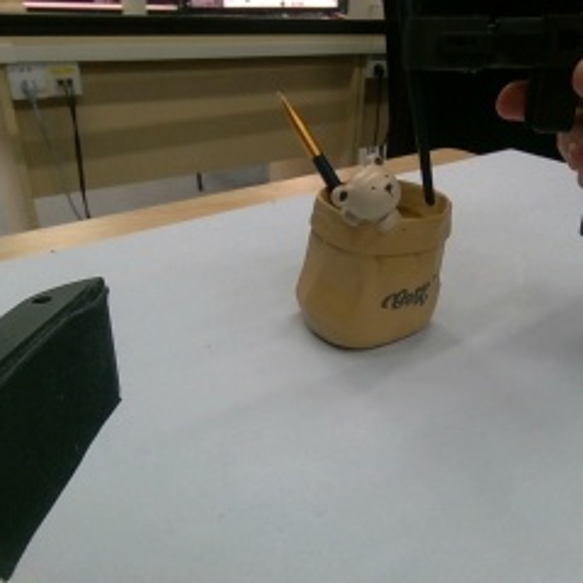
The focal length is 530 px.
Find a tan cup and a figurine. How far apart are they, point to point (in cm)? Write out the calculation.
Tan cup: at (370, 273), depth ≈ 27.4 cm
Figurine: at (365, 200), depth ≈ 25.0 cm
Gap across the image ≈ 3.4 cm
Depth gap = 27.4 − 25.0 = 2.4 cm
Distance = √(gap across the image² + depth gap²) = √(3.4² + 2.4²) = 4.2 cm
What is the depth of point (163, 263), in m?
0.39
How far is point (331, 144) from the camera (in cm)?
200.2
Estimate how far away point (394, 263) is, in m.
0.28
